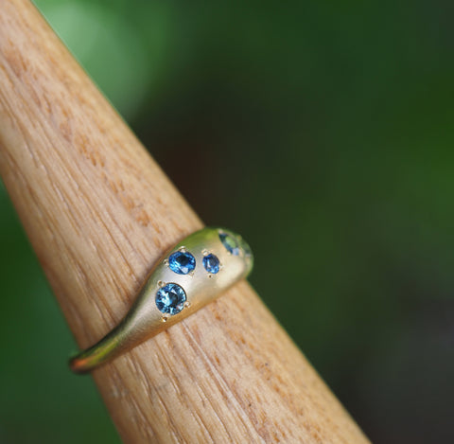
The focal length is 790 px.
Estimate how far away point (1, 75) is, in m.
0.076
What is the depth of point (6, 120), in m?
0.076
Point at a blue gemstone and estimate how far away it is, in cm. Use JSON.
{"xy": [170, 298], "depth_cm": 7.1}
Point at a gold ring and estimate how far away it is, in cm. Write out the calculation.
Pixel: (175, 291)
Edges: (77, 372), (241, 238)
Size in pixels = sqrt((241 - 77)^2 + (372 - 238)^2) = 212 px
Real size ≈ 2.0 cm
Depth = focal length * real size / size in pixels = 790 * 2.0 / 212 = 7.5 cm
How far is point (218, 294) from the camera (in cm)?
7.4
